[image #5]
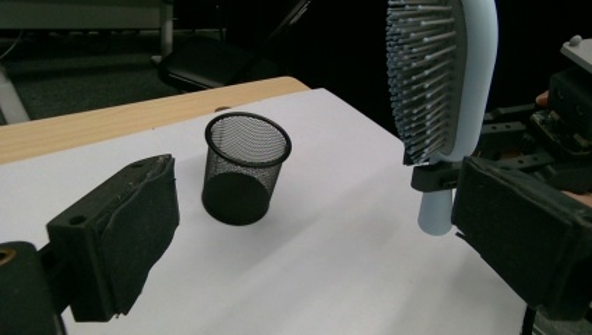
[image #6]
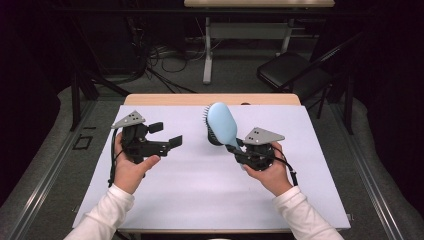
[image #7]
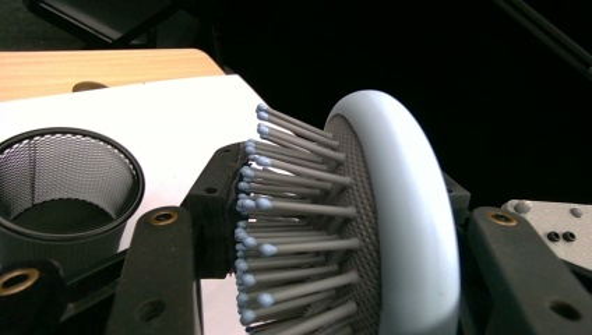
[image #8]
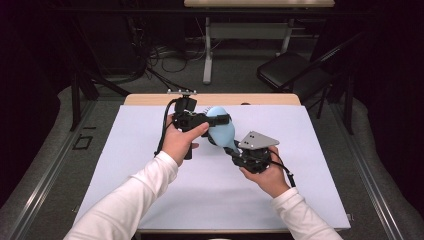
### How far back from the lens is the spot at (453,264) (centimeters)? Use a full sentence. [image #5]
The camera depth at the spot at (453,264) is 39.9 cm.

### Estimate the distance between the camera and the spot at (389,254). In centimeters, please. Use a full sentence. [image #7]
The spot at (389,254) lies at roughly 6.4 cm from the camera.

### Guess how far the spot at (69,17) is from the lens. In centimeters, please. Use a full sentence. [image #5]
The range from the camera to the spot at (69,17) is 134.3 cm.

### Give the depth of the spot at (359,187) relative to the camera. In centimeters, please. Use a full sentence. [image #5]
The camera sees the spot at (359,187) at a depth of 46.3 cm.

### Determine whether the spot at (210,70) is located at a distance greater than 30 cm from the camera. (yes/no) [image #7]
yes

